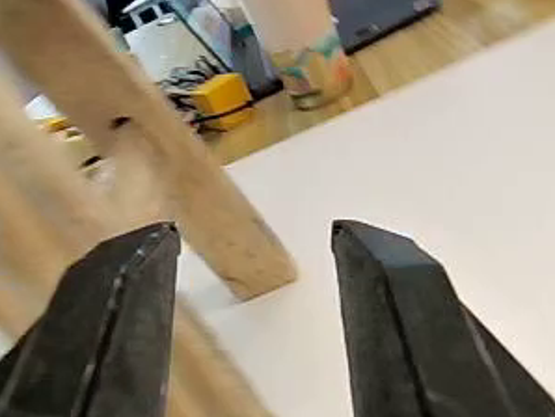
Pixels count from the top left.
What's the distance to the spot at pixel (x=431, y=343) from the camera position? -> 64 mm.
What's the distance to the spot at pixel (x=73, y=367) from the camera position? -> 60 mm.
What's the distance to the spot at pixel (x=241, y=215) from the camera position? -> 287 mm.
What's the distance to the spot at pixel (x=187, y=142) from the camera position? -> 259 mm.
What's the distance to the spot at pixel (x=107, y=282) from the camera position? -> 72 mm.
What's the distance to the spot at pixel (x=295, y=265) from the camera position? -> 319 mm.
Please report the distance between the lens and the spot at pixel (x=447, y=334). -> 66 mm.
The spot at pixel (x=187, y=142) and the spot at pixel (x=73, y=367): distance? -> 206 mm.
